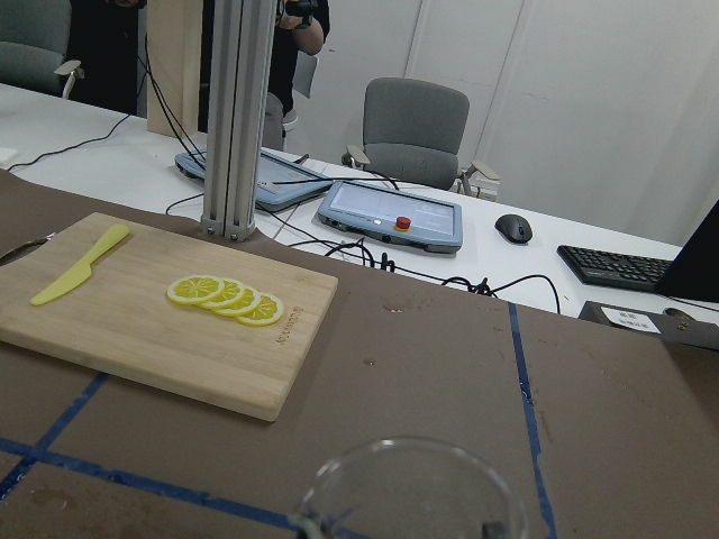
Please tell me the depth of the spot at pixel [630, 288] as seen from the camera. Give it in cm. Roughly 105.5 cm from the viewpoint.
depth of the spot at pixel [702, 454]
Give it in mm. 526 mm, roughly.
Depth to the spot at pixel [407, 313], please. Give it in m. I'd estimate 0.642 m.
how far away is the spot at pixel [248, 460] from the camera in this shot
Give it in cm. The depth is 41.6 cm.
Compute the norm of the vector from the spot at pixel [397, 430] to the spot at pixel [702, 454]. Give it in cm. Best guess: 32.2 cm.
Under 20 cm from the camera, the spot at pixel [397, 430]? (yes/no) no
